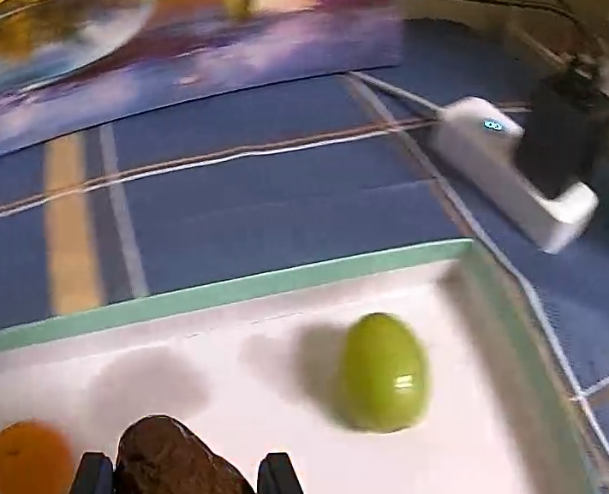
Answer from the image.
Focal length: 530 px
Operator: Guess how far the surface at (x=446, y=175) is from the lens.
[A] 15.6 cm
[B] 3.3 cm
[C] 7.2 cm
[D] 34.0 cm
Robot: [D] 34.0 cm
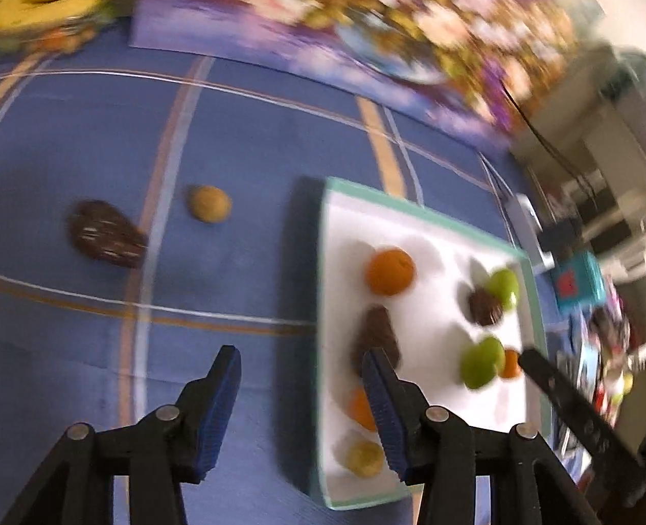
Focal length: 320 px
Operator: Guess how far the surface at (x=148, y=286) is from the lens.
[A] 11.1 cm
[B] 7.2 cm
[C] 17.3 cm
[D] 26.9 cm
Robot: [C] 17.3 cm
